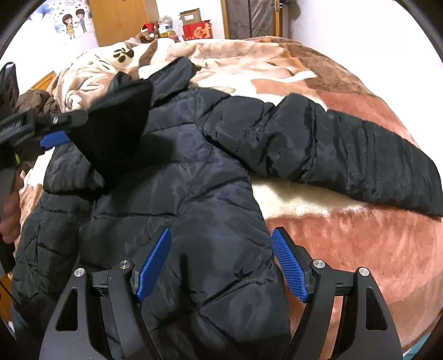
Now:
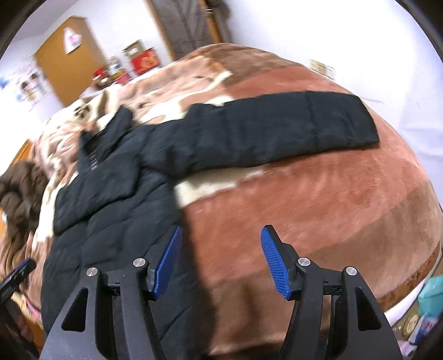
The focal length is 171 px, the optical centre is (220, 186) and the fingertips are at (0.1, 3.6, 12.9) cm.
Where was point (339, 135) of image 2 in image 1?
[425, 199]
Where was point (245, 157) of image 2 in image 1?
[355, 188]
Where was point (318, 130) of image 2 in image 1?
[414, 187]
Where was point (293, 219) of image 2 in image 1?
[380, 271]
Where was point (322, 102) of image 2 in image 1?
[417, 159]
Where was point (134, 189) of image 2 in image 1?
[195, 166]
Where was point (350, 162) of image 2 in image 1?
[422, 228]
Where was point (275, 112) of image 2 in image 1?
[384, 149]
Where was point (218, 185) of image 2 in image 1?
[310, 207]
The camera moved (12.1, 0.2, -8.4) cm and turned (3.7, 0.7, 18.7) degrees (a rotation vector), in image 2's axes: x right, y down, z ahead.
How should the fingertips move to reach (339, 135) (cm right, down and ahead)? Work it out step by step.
Match in image 1: (425, 199)
Lens distortion: too large to triangulate
Estimated depth ≈ 19.8 cm
Right of the camera ≈ 17.4 cm
Down from the camera ≈ -7.4 cm
Offset = (right, down, depth) − fingertips = (17.4, -7.4, 19.8) − (0.1, 3.6, 12.9) = (17.3, -11.0, 6.9) cm
Would closing now pinch that exact spot? no
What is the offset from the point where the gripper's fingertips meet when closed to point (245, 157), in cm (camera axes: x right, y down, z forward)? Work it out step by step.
Match in image 1: (355, 188)
Lens distortion: too large to triangulate
Estimated depth ≈ 24.9 cm
Right of the camera = (x − centre x) × depth / focal length = (245 − 220) × 24.9 / 171 = 3.6 cm
Down from the camera = (y − centre y) × depth / focal length = (157 − 186) × 24.9 / 171 = -4.2 cm
Offset = (right, down, depth) − fingertips = (3.6, -4.2, 24.9) − (0.1, 3.6, 12.9) = (3.5, -7.8, 12.0) cm
Would closing now pinch that exact spot? no
